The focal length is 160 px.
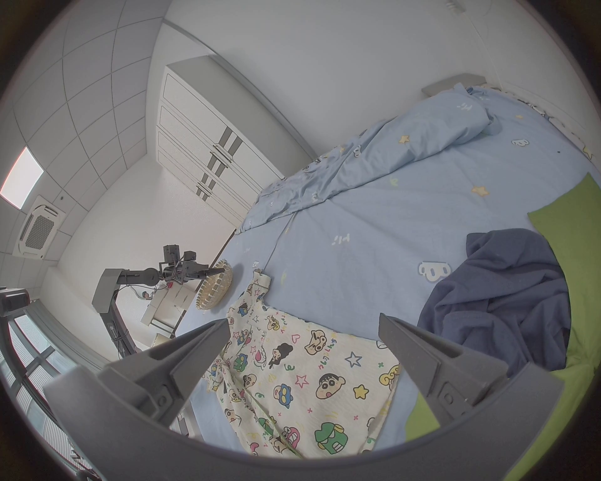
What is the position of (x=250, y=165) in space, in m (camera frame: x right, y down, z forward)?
(-0.450, -0.685, 1.360)

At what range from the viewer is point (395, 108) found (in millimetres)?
921

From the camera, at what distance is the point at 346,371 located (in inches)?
7.69

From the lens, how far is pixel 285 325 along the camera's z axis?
1.105ft

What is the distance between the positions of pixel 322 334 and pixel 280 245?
0.409 metres

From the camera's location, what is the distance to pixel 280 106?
126.5 cm

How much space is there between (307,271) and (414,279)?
25.3cm

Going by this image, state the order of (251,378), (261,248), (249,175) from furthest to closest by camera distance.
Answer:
(249,175) → (261,248) → (251,378)

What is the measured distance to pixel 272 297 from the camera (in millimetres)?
444

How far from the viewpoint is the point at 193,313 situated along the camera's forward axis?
0.871 meters

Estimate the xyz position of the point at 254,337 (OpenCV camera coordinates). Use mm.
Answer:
(-119, 254, 379)

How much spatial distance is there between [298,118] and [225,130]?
692mm

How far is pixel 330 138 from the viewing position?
1.379 metres

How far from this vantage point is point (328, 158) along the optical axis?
69.9cm

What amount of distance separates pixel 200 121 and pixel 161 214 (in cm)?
183.9

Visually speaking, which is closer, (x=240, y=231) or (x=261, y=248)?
(x=261, y=248)

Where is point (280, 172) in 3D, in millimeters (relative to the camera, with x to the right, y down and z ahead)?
(-165, -590, 1316)

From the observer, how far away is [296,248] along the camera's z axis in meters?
0.527

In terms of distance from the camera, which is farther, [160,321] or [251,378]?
[160,321]

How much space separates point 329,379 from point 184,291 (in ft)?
11.511

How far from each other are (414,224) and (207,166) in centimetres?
194.5

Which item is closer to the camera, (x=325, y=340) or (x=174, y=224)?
(x=325, y=340)

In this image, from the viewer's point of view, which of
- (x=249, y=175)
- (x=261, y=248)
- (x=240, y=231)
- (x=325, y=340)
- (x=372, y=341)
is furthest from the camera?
(x=249, y=175)
